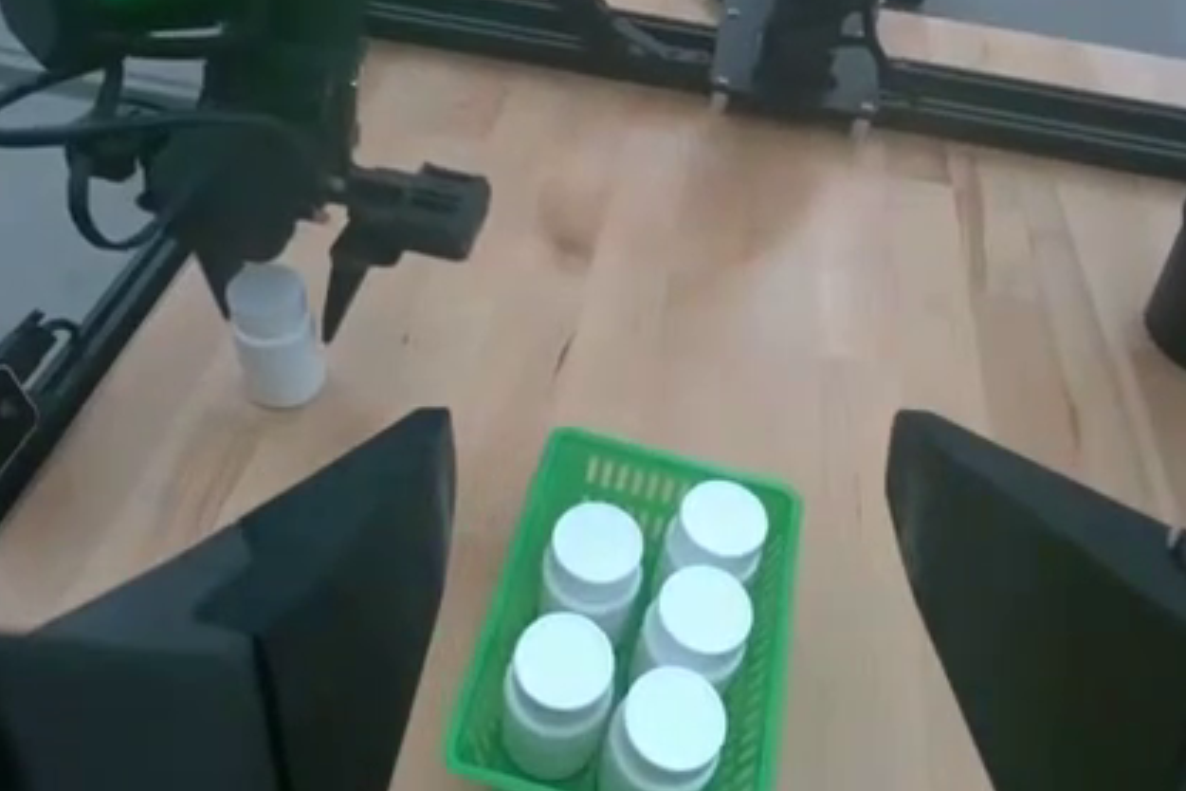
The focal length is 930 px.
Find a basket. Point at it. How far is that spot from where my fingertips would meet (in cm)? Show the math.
Where the fingertips would meet: at (671, 479), depth ≈ 10.9 cm
Basket: at (598, 468), depth ≈ 42.2 cm
Forward = object depth - fingertip depth = 42.2 - 10.9 = 31.3 cm
Right of the fingertips ≈ -0.3 cm
Down from the fingertips ≈ 4.8 cm
Straight-line distance = √(forward² + right² + down²) = √(31.3² + (-0.3)² + 4.8²) = 31.7 cm
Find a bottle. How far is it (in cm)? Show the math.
Pixel: (561, 670)
Edges: (504, 695), (610, 695)
Size in the image = 610 - 504 = 106 px
Actual size ≈ 3.7 cm
Distance from the camera = focal length · actual size / size in the image = 930 · 3.7 / 106 = 32.5 cm
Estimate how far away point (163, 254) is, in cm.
54.3
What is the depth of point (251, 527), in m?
0.08
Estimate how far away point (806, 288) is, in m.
0.57
